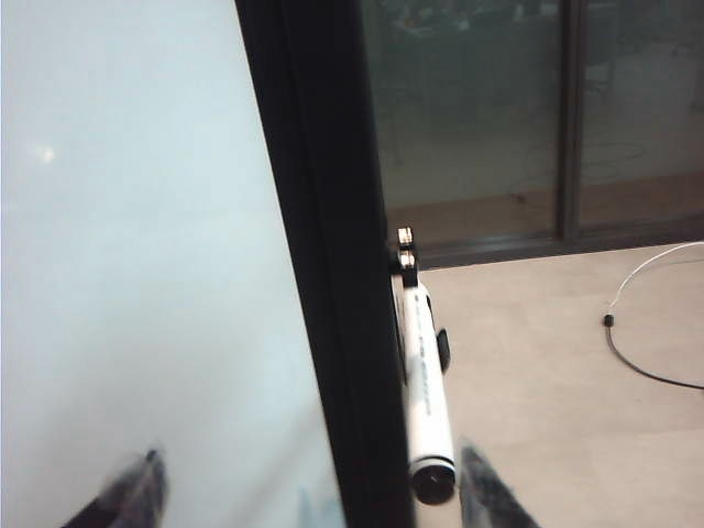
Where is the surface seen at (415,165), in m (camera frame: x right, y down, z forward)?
(0.204, -0.346, 1.786)

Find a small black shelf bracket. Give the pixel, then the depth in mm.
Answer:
(403, 262), 185 mm

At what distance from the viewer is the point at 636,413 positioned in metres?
1.251

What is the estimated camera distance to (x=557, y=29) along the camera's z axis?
158.8 centimetres

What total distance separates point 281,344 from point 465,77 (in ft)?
5.325

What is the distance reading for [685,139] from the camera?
5.872ft

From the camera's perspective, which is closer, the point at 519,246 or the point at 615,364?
the point at 615,364

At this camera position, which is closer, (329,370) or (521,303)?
(329,370)

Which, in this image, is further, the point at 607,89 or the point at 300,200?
the point at 607,89

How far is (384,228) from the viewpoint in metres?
0.173

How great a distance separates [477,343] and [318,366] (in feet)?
4.565

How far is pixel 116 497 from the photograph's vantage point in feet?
0.263

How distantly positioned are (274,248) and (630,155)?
194.2 cm

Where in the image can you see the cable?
(608, 321)

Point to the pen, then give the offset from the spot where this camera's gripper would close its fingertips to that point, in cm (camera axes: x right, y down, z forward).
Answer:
[424,386], offset (3.4, 1.0, 9.6)

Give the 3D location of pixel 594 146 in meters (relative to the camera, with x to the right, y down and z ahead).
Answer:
(0.836, -0.409, 1.779)

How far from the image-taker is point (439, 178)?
181.1 cm

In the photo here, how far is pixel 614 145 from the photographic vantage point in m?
1.784

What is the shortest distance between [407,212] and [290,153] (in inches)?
67.87

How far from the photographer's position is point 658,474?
1087 mm
